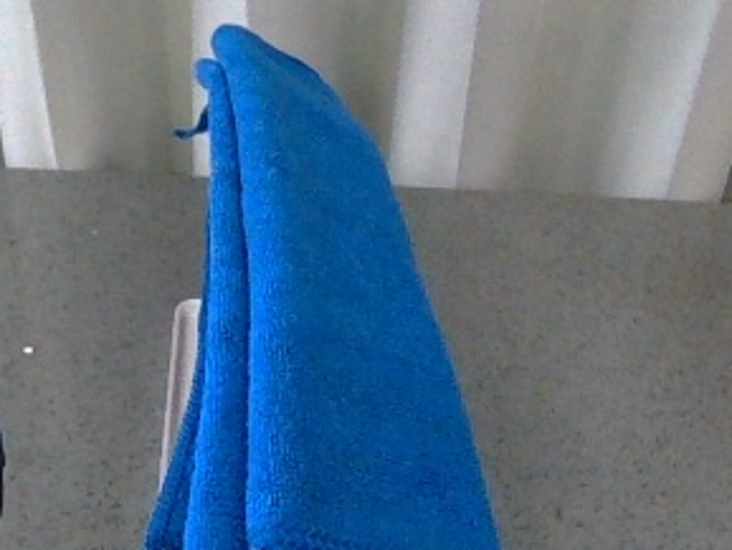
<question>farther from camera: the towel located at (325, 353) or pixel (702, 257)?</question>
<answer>pixel (702, 257)</answer>
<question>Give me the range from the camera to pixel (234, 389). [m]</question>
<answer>It's about 0.312 m away.</answer>
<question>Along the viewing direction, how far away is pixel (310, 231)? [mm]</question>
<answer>Somewhere near 381 mm.</answer>
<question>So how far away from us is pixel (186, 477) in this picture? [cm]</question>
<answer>I'd say 30.0 cm.</answer>
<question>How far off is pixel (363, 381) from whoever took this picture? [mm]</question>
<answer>Close to 331 mm.</answer>
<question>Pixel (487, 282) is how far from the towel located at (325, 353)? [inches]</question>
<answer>My estimate is 12.9 in.</answer>
